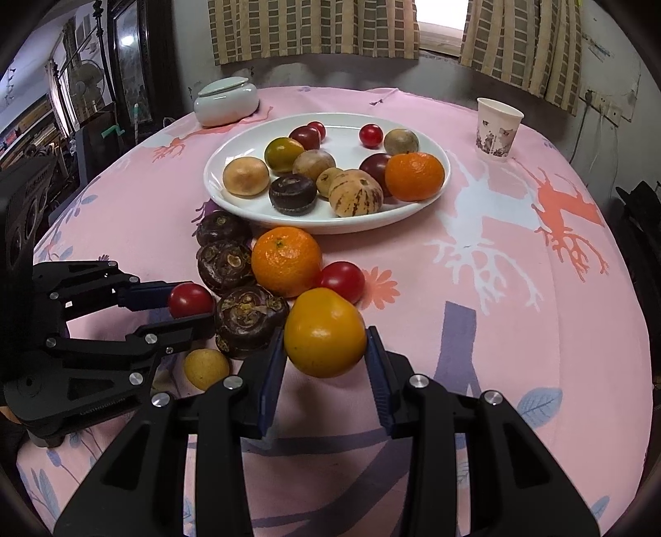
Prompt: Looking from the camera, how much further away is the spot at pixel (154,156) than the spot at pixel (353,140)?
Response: 4.6 cm

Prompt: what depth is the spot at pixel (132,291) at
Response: 13.0 cm

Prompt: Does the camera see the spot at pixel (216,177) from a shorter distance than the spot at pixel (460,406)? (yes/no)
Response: No

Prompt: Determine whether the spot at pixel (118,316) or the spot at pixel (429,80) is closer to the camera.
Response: The spot at pixel (118,316)

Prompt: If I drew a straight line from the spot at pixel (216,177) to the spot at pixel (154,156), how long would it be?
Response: 26.2 cm

